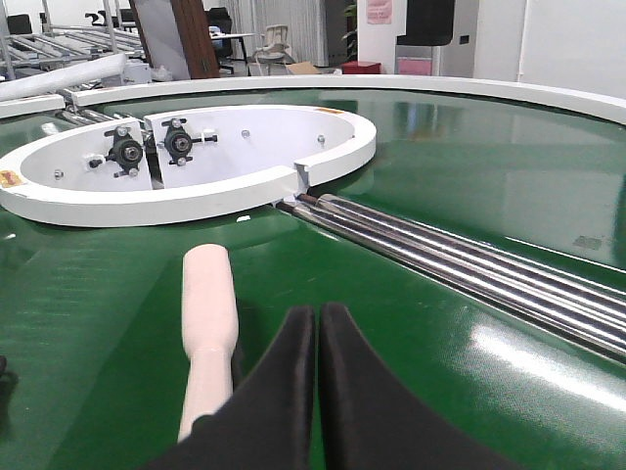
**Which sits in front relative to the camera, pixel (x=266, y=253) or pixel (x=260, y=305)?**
pixel (x=260, y=305)

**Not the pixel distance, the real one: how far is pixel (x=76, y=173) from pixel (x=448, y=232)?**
approximately 28.3 in

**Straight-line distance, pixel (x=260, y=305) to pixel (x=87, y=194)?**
approximately 12.7 in

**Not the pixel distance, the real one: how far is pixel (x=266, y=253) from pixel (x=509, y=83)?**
approximately 39.9 in

